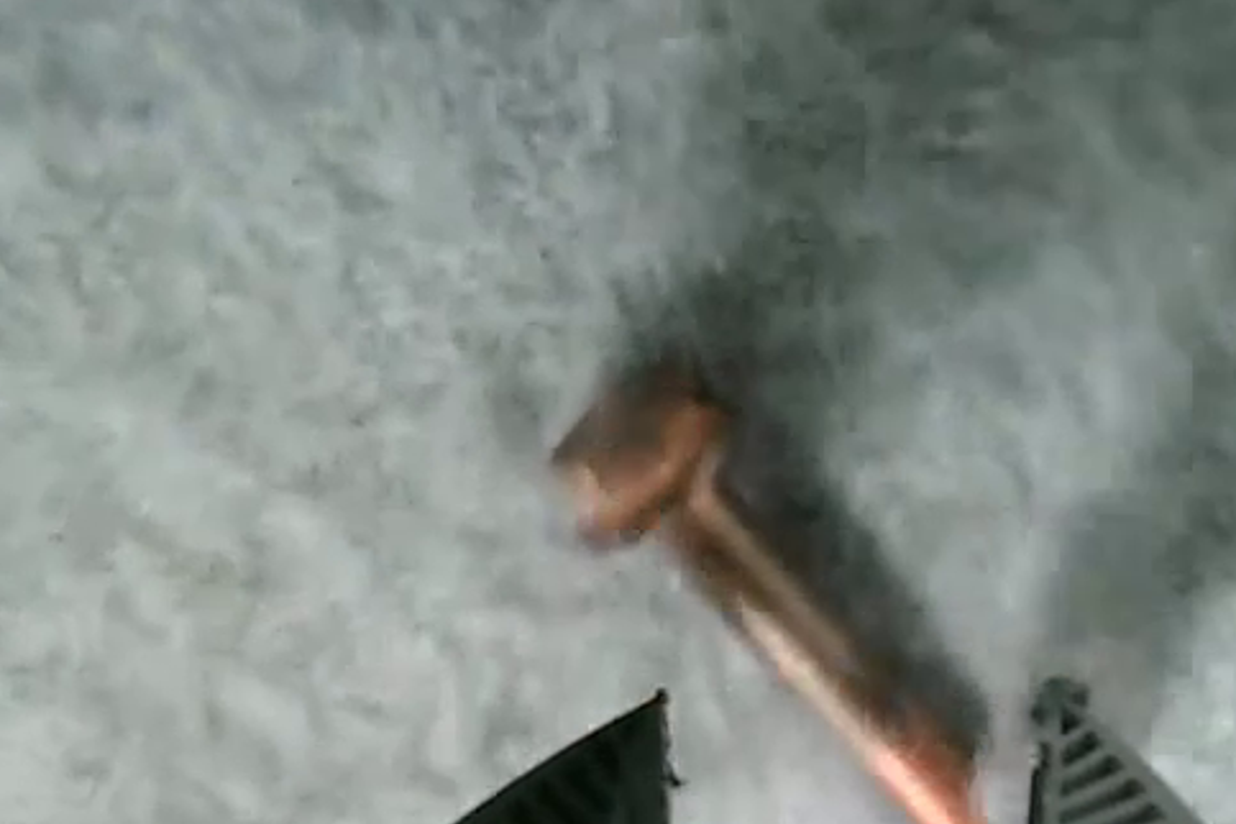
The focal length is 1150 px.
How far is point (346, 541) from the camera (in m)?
0.132
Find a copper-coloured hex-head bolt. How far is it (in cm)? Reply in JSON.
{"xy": [641, 461], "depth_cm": 12.4}
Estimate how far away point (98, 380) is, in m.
0.126
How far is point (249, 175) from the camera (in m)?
0.115
